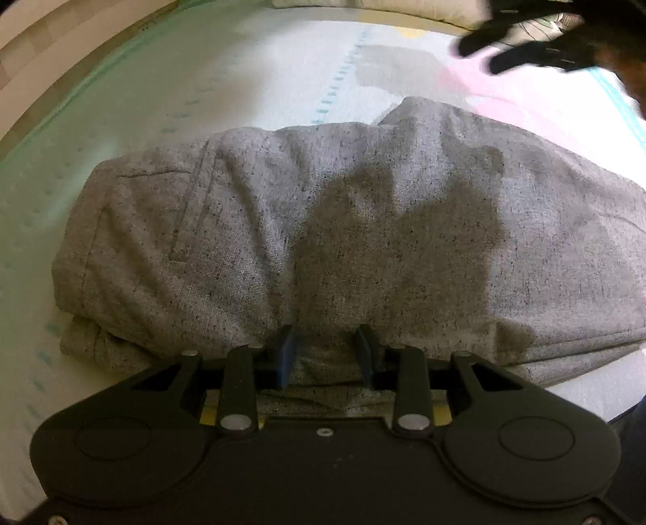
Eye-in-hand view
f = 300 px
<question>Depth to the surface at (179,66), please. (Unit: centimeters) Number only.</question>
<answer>35.4</answer>
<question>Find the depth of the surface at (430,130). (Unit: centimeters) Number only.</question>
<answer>18.3</answer>
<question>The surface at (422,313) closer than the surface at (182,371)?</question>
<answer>No</answer>
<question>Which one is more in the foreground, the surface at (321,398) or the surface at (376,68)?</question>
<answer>surface at (321,398)</answer>
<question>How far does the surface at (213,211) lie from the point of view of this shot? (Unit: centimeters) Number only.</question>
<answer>16.2</answer>
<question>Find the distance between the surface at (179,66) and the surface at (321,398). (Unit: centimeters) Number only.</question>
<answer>49.8</answer>
